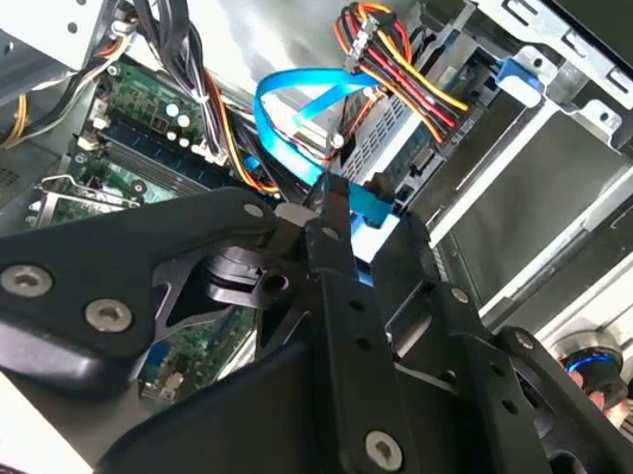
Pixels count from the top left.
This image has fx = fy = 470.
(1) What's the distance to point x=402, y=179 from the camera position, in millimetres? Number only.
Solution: 197
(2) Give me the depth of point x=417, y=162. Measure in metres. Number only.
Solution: 0.196
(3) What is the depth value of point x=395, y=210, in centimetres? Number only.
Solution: 20.5
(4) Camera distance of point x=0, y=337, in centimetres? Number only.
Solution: 6.2
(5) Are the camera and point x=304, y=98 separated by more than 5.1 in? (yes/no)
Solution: yes
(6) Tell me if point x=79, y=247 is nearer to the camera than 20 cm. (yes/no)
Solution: yes
